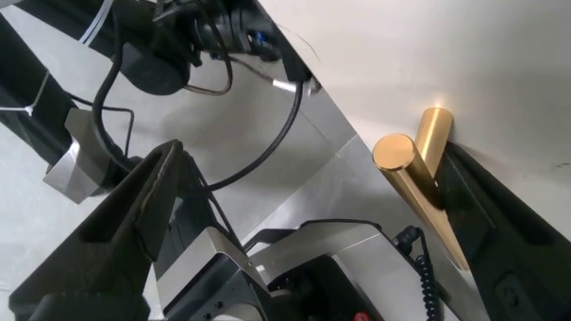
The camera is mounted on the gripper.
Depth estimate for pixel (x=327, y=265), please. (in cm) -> about 55 cm
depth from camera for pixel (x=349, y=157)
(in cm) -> about 93 cm
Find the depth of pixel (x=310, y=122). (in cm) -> about 81 cm
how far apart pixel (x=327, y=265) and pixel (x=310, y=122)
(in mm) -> about 388 mm
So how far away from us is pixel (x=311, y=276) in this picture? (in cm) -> about 54 cm
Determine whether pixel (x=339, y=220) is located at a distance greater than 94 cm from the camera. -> no
